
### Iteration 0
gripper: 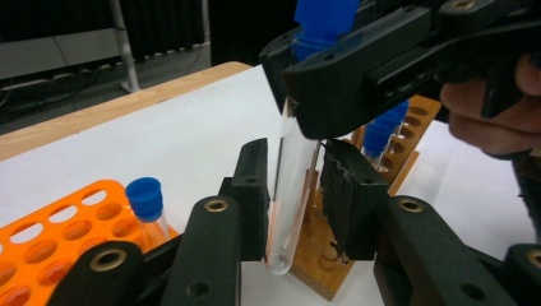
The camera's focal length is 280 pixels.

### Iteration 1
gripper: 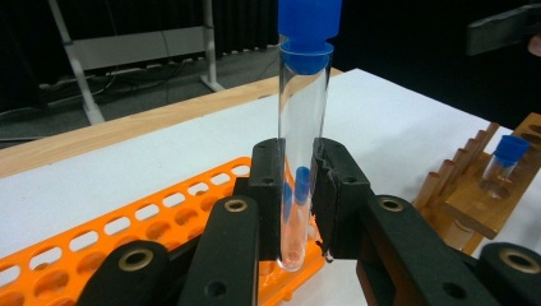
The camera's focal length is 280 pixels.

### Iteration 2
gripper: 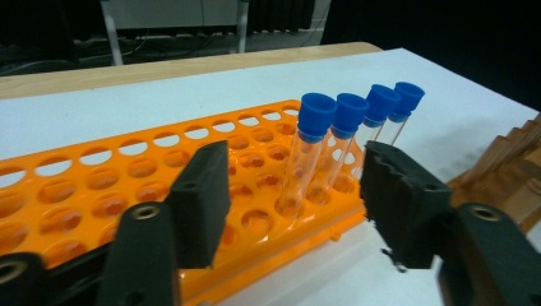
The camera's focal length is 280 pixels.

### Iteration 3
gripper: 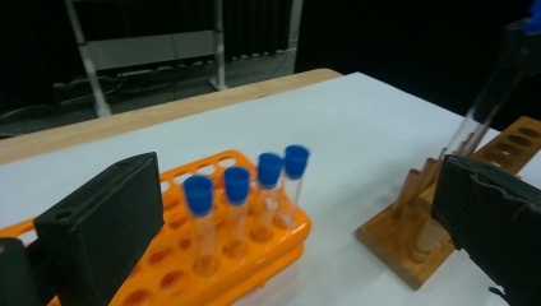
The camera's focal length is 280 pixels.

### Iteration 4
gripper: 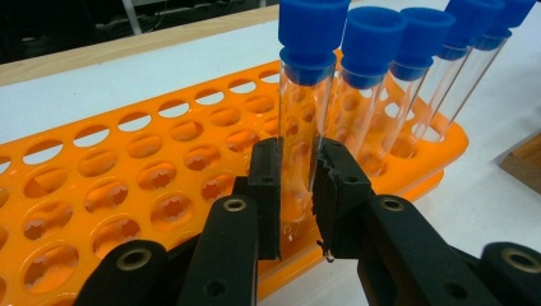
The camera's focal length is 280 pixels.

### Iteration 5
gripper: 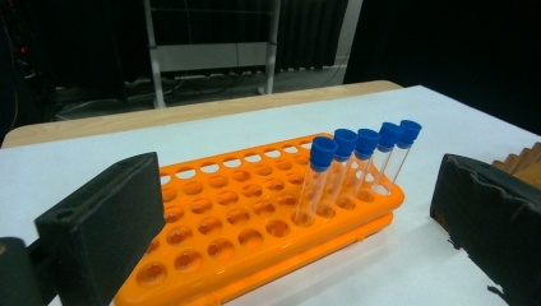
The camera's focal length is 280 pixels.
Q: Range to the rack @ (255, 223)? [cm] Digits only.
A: 21.1
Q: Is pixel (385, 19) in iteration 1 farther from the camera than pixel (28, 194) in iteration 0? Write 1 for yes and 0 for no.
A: 1
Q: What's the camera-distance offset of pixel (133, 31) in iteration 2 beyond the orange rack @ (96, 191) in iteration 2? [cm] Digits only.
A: 170.5
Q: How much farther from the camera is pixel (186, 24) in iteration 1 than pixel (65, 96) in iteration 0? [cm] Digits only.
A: 36.0
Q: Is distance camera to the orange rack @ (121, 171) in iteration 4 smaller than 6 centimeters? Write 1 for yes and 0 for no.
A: 0
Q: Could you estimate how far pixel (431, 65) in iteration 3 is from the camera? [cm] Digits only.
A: 93.6
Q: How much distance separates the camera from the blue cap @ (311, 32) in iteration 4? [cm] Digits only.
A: 5.8
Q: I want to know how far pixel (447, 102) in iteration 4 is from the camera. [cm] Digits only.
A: 13.0
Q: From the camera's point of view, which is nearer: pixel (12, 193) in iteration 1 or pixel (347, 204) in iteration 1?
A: pixel (347, 204) in iteration 1
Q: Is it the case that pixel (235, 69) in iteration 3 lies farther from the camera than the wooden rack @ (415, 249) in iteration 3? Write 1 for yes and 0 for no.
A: 1
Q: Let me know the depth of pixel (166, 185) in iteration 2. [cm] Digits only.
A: 16.8
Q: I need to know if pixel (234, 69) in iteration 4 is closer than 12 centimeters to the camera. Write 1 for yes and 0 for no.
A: 0
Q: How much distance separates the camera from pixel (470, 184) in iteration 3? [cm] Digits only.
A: 7.0
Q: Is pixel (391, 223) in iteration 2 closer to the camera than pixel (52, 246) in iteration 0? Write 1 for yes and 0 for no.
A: 1
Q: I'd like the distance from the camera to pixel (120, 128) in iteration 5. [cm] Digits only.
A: 42.4
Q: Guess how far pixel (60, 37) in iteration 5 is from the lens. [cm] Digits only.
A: 149.9
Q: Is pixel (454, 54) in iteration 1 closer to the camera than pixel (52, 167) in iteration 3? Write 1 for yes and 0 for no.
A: 0
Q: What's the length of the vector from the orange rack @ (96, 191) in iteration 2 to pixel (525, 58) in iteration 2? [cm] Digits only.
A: 106.5
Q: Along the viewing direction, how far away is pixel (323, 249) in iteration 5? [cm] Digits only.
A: 23.0
